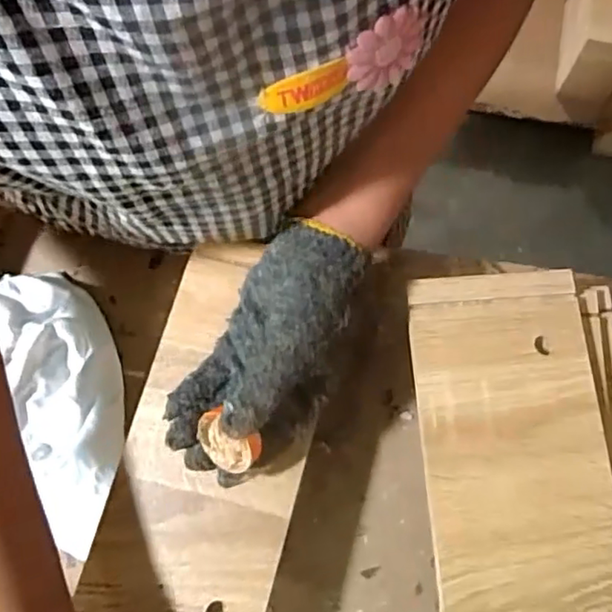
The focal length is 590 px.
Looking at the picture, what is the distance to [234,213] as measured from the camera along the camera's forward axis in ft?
1.077

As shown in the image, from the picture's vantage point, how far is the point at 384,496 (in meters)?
0.458

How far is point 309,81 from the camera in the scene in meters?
0.245

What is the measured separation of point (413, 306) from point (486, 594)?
0.617 feet

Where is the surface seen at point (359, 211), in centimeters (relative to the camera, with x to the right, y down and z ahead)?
(3.4, -5.9, 36.4)

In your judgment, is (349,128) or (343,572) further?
(343,572)

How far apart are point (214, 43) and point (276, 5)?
0.093 ft

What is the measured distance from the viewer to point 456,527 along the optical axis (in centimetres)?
36.4

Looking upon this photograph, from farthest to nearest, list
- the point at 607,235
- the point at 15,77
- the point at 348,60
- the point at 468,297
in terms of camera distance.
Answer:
the point at 607,235 → the point at 468,297 → the point at 348,60 → the point at 15,77

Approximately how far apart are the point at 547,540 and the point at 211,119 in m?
0.316

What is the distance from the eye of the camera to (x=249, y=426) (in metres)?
0.328

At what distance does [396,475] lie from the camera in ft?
1.510

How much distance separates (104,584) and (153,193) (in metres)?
0.255

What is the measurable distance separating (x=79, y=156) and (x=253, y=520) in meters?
0.252

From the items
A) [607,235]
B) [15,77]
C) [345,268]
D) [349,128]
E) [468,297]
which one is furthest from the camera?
[607,235]

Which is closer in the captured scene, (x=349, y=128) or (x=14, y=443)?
(x=349, y=128)

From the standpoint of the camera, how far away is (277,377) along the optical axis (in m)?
0.332

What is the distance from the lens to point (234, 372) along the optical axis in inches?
15.30

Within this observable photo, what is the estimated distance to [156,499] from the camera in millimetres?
392

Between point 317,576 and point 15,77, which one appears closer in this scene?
point 15,77

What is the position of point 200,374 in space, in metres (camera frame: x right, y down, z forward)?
(-0.068, 0.045, 0.388)

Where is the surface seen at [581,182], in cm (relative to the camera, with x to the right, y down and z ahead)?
(73.4, -32.7, 151.1)

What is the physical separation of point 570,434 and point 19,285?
0.424 metres
